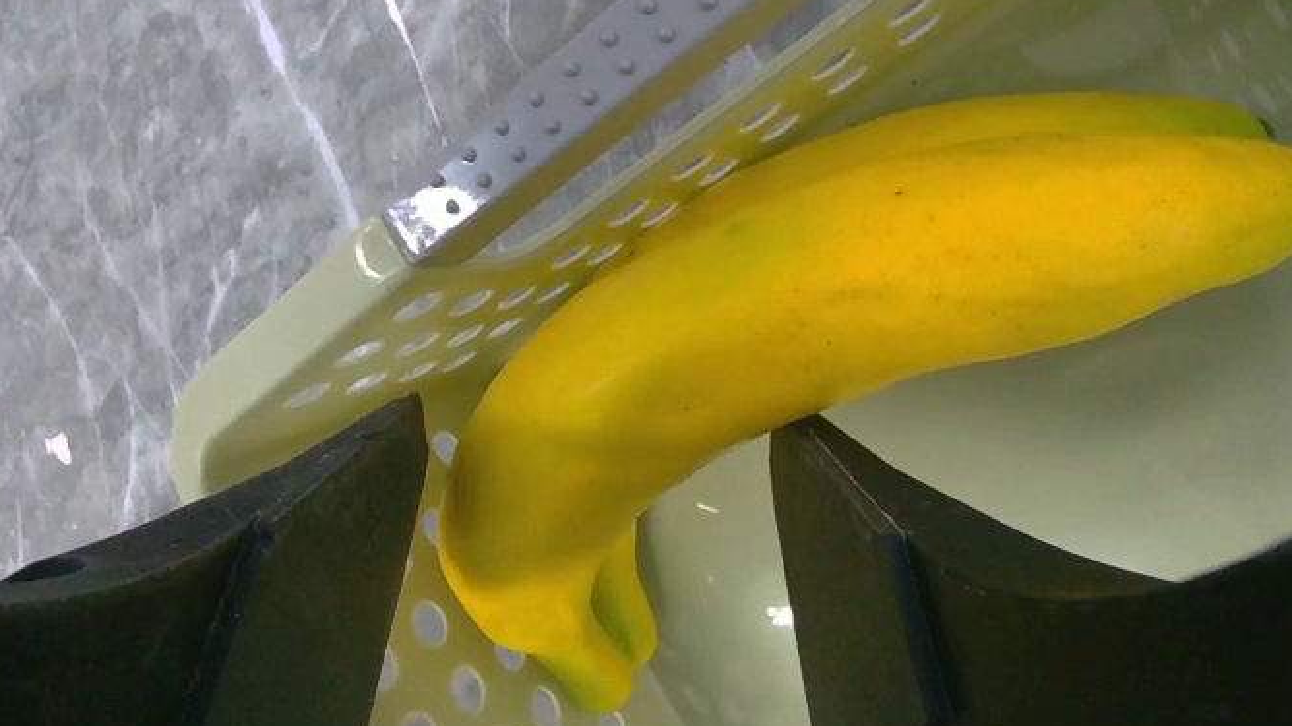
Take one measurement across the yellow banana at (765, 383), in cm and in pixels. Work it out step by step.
True span ≈ 13.2 cm
Endpoints: (456, 591), (1138, 134)
Span in the image = √((1138 - 456)² + (591 - 134)²) = 821 px
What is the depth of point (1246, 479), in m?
0.158
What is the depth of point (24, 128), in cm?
26.5
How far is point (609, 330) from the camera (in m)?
0.129
